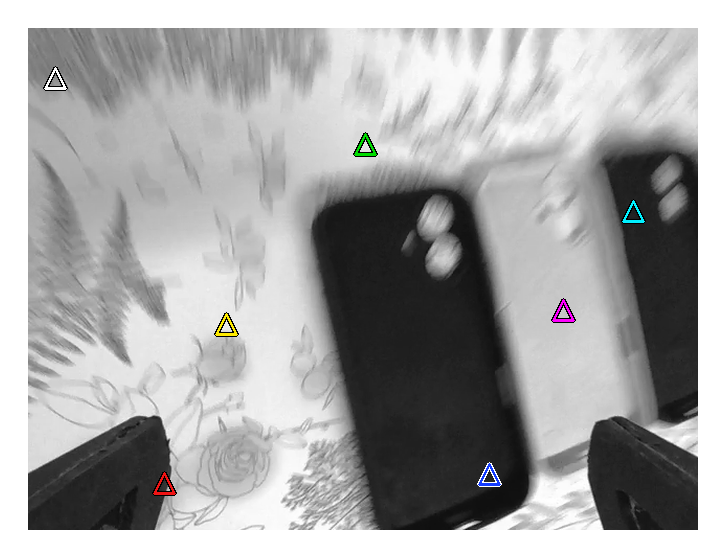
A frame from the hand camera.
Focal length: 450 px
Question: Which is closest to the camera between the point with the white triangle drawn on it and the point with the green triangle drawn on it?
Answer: Of the point with the white triangle drawn on it and the point with the green triangle drawn on it, the shallower in depth is the point with the white triangle drawn on it.

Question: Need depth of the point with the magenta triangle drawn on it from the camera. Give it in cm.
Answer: The point with the magenta triangle drawn on it lies at roughly 23.3 cm from the camera.

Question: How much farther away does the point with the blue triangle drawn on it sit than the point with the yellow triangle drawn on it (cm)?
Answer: The distance from the camera to the point with the blue triangle drawn on it exceeds that to the point with the yellow triangle drawn on it by 3.0 cm.

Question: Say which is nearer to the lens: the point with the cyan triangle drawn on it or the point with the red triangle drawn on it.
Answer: Looking at the point with the cyan triangle drawn on it and the point with the red triangle drawn on it, what sits nearer the lens is the point with the red triangle drawn on it.

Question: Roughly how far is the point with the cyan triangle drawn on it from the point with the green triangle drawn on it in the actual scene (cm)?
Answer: Measured point to point, the point with the cyan triangle drawn on it and the point with the green triangle drawn on it are 15.8 cm apart.

